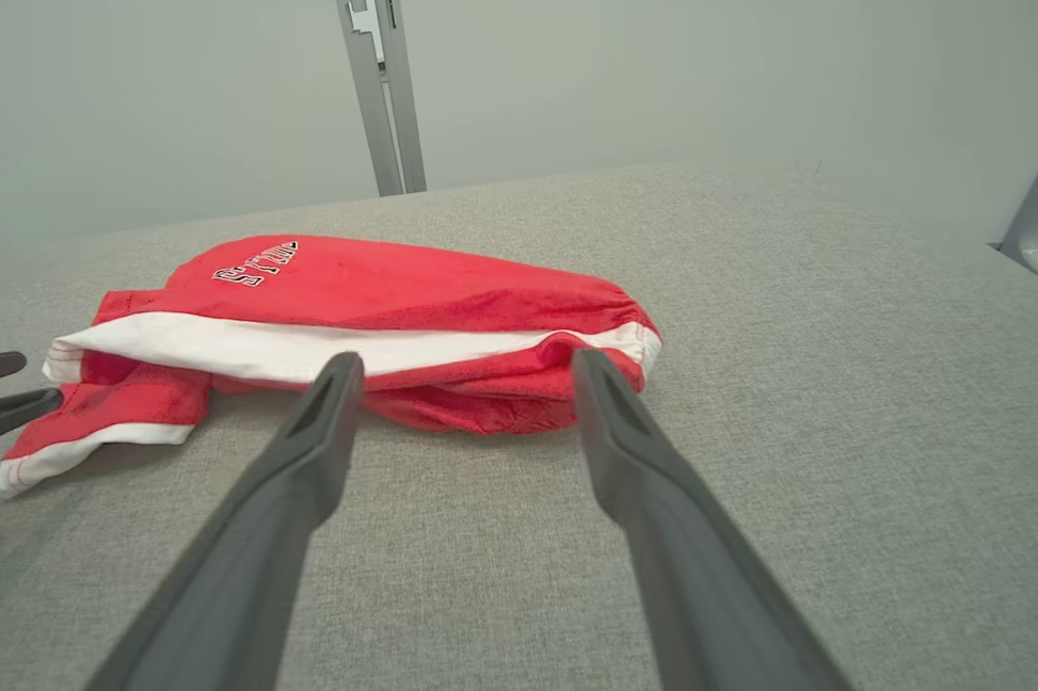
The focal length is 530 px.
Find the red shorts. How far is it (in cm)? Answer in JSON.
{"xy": [408, 289], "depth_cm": 26.4}
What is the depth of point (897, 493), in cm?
20.7
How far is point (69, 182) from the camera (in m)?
0.770
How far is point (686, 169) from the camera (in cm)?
46.7
